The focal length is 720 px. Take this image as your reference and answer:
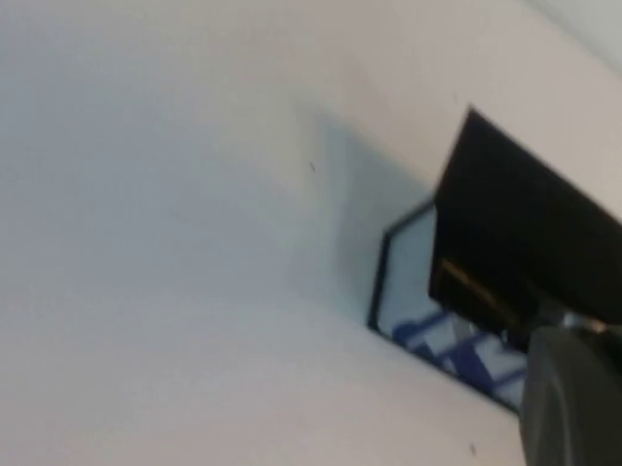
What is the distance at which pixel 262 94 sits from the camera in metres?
0.397

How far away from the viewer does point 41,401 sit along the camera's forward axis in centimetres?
23.9

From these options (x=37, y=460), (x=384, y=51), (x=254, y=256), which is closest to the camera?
(x=37, y=460)

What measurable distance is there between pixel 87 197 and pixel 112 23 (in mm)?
113

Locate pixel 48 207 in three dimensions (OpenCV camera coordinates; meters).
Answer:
(-0.103, -0.010, 0.285)

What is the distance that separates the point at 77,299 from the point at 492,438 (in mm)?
186

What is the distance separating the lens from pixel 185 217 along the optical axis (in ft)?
1.047

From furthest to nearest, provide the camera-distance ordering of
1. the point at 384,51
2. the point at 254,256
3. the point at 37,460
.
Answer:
the point at 384,51 → the point at 254,256 → the point at 37,460

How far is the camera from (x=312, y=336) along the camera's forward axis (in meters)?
0.311

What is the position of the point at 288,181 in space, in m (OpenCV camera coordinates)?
(-0.012, -0.026, 0.368)

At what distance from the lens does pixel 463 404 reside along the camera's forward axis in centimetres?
32.8

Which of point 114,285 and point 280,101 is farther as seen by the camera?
point 280,101

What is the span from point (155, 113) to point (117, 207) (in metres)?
0.064

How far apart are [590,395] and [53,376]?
0.654ft

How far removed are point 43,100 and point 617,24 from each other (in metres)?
0.564

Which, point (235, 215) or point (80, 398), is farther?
point (235, 215)

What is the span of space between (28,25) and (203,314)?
0.522 ft

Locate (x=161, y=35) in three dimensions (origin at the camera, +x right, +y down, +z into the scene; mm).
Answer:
(-78, -103, 380)

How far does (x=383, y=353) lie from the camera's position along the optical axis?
0.323m

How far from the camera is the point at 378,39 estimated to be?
0.495m

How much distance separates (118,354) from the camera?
26.1cm

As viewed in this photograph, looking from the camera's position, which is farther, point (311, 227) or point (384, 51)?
point (384, 51)

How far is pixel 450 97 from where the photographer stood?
50.0 cm
